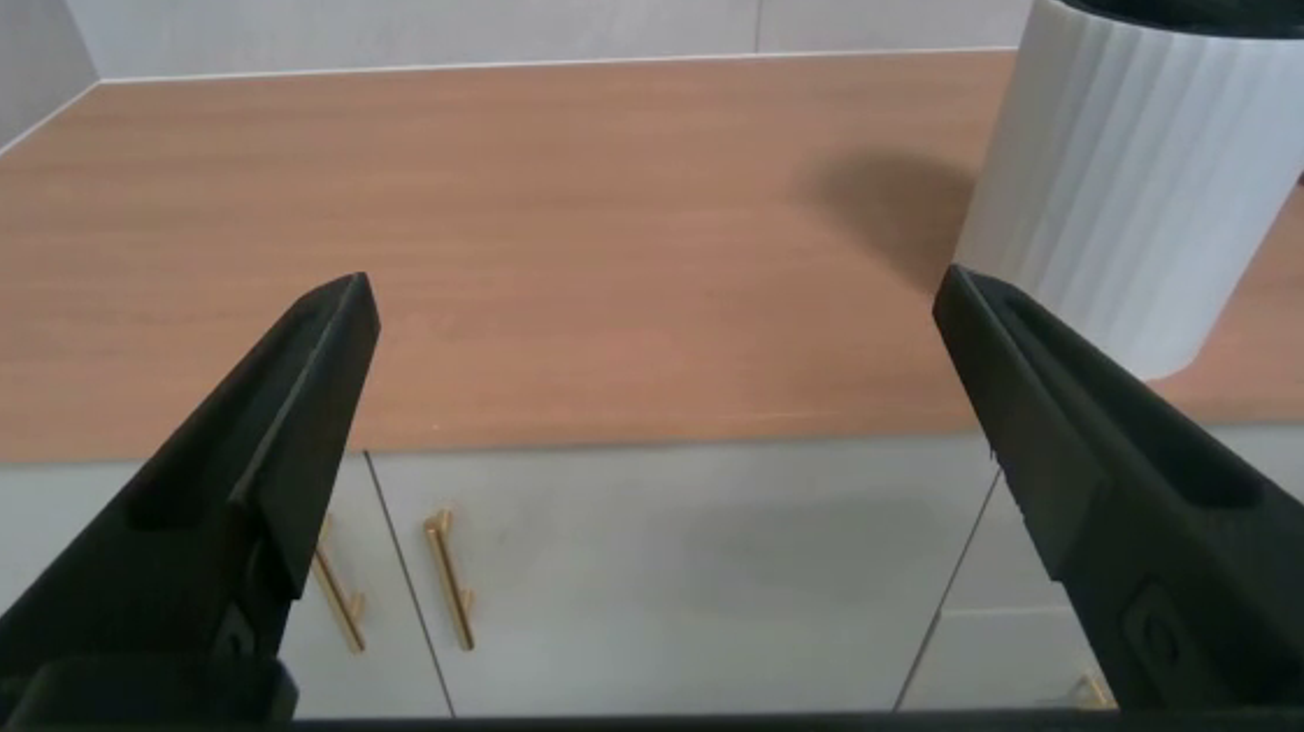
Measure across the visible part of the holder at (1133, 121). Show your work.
Physical span ≈ 13.7 cm
Edges: (1019, 54), (1282, 208)
Span in the image = √((1282 - 1019)² + (208 - 54)²) = 305 px
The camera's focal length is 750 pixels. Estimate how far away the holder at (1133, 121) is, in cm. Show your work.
Distance from the camera = focal length × physical span / span in the image = 750 × 13.7 / 305 = 33.7 cm
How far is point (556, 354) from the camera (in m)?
0.427
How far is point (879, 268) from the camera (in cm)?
49.0
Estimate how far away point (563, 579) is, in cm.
50.1
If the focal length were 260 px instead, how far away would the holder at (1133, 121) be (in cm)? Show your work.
Distance from the camera = focal length × physical span / span in the image = 260 × 13.7 / 305 = 11.7 cm
